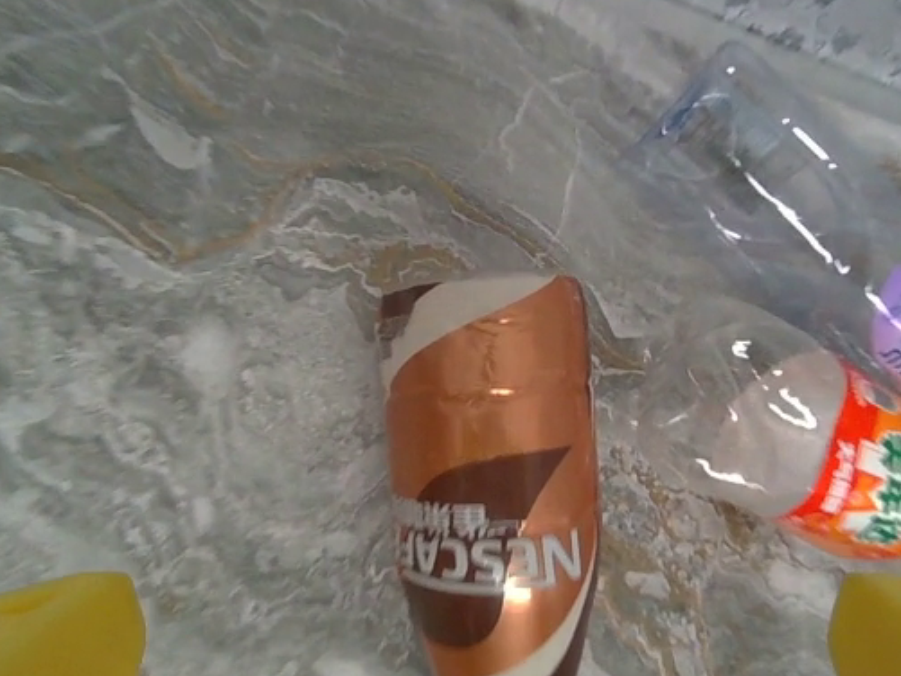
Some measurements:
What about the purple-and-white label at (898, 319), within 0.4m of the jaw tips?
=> yep
